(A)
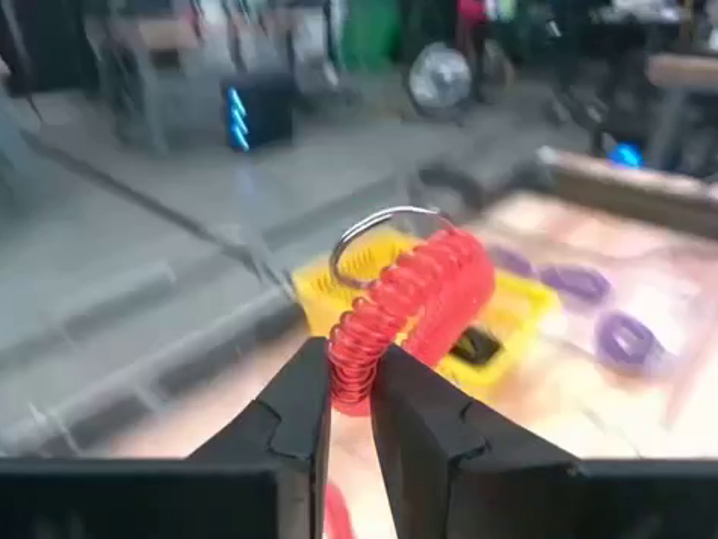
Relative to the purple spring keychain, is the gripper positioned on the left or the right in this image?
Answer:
Left
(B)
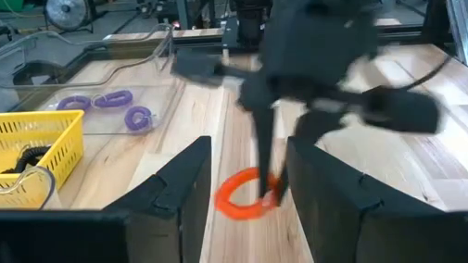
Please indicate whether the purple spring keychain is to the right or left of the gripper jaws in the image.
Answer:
Left
